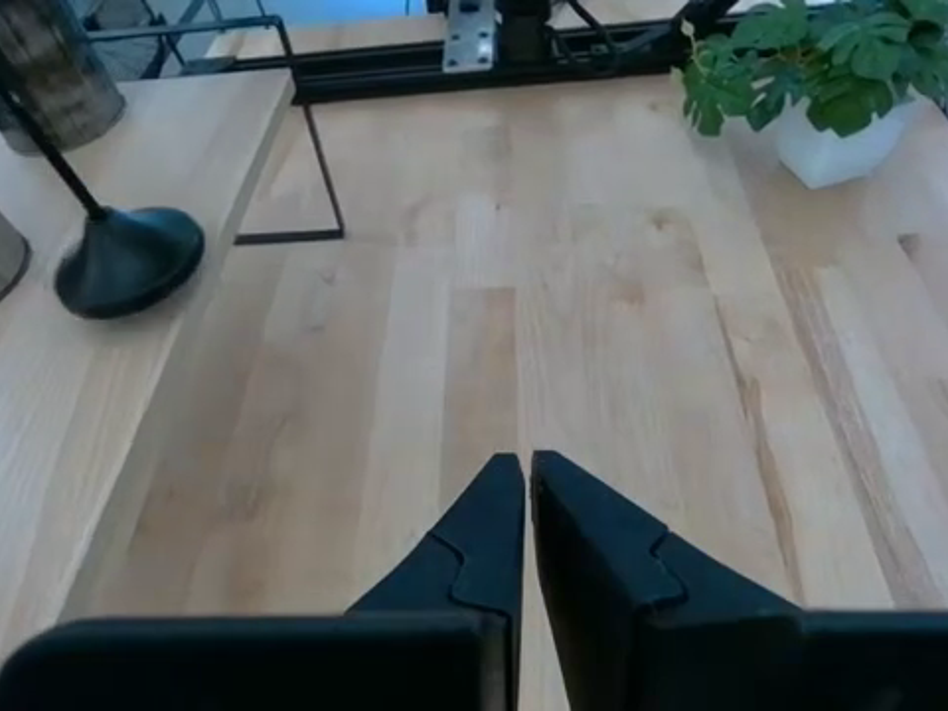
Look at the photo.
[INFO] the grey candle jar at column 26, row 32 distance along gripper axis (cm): 28.4
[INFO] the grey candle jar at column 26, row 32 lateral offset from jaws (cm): left: 24.5
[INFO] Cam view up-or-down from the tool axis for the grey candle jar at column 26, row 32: up
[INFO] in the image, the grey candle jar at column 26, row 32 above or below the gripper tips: above
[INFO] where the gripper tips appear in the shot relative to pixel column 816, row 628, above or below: above
